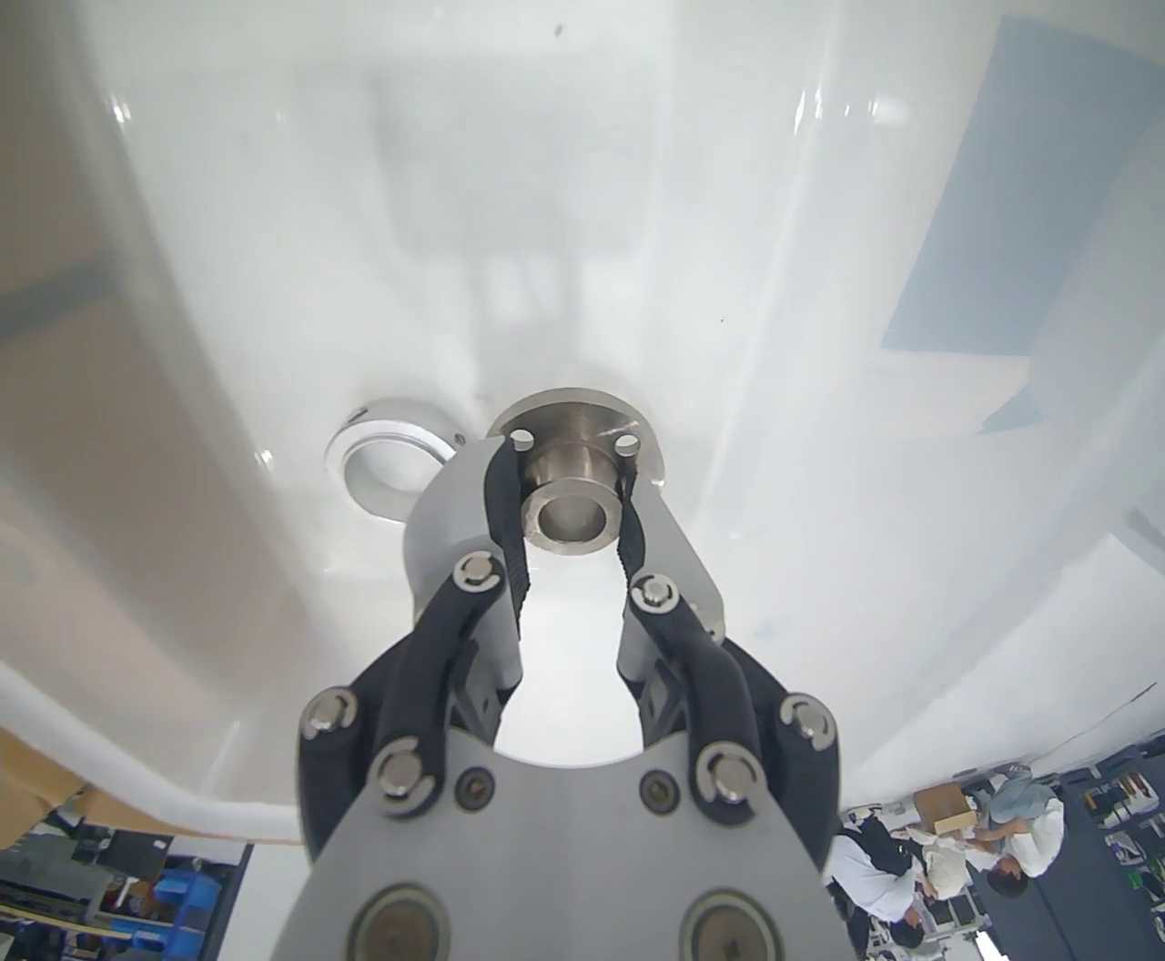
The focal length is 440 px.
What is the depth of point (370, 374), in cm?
13.9
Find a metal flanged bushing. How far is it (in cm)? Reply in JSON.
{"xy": [572, 435], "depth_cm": 12.4}
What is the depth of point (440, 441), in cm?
14.2
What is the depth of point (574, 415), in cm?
12.4
